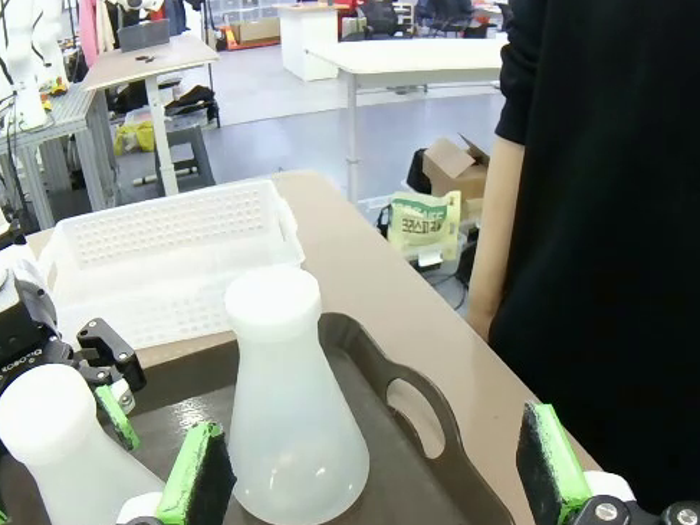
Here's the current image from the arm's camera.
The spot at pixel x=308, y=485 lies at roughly 0.30 m from the camera.
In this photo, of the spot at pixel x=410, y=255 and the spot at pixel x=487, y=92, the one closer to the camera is the spot at pixel x=410, y=255.
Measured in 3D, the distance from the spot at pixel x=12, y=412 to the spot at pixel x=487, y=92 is 5.30 m.
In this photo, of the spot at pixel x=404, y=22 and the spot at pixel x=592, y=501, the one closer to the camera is the spot at pixel x=592, y=501.
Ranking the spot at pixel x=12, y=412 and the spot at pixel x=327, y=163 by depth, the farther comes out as the spot at pixel x=327, y=163.
